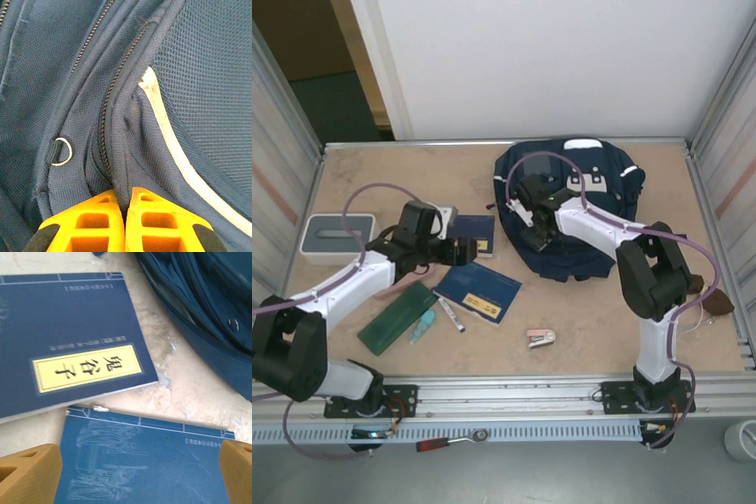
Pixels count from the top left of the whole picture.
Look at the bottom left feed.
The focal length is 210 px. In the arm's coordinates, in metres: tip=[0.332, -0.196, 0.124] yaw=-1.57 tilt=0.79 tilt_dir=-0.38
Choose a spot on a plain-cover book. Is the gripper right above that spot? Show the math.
Plain-cover book: pixel (144, 456)
Spot straight below the gripper: (98, 441)
Gap right in the picture ~ 0.043 m
Gap up in the picture ~ -0.013 m
Picture right, in the arm's axes = (cos(yaw), sin(yaw)) = (cos(-1.57), sin(-1.57)) = (0.001, -1.000)
Picture up, in the arm's axes = (-sin(yaw), cos(yaw)) = (1.000, 0.001)
Move = gap right * picture right + gap up * picture up = 0.043 * (0.001, -1.000) + (-0.013) * (1.000, 0.001) = (-0.013, -0.043) m
Target = tip + move = (0.332, -0.196) + (-0.013, -0.043) = (0.319, -0.239) m
Length of the move = sqrt((-0.013)**2 + (-0.043)**2) = 0.045 m
Lined up (within 0.02 m)? 0.045 >= 0.02, so no
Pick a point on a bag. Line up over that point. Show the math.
Bag: pixel (223, 329)
Spot straight below the gripper: (98, 441)
Gap right in the picture ~ 0.118 m
Gap up in the picture ~ 0.114 m
Picture right, in the arm's axes = (cos(yaw), sin(yaw)) = (cos(-1.57), sin(-1.57)) = (0.001, -1.000)
Picture up, in the arm's axes = (-sin(yaw), cos(yaw)) = (1.000, 0.001)
Move = gap right * picture right + gap up * picture up = 0.118 * (0.001, -1.000) + 0.114 * (1.000, 0.001) = (0.114, -0.118) m
Target = tip + move = (0.332, -0.196) + (0.114, -0.118) = (0.446, -0.314) m
Length of the move = sqrt(0.114**2 + (-0.118)**2) = 0.164 m
Lined up to begin with (within 0.02 m)? 0.164 >= 0.02, so no
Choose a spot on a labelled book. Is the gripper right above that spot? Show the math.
Labelled book: pixel (48, 345)
Spot straight below the gripper: (98, 441)
Gap right in the picture ~ -0.051 m
Gap up in the picture ~ 0.080 m
Picture right, in the arm's axes = (cos(yaw), sin(yaw)) = (cos(-1.57), sin(-1.57)) = (0.001, -1.000)
Picture up, in the arm's axes = (-sin(yaw), cos(yaw)) = (1.000, 0.001)
Move = gap right * picture right + gap up * picture up = -0.051 * (0.001, -1.000) + 0.080 * (1.000, 0.001) = (0.080, 0.051) m
Target = tip + move = (0.332, -0.196) + (0.080, 0.051) = (0.412, -0.145) m
Length of the move = sqrt(0.080**2 + 0.051**2) = 0.095 m
Lined up (within 0.02 m)? 0.095 >= 0.02, so no
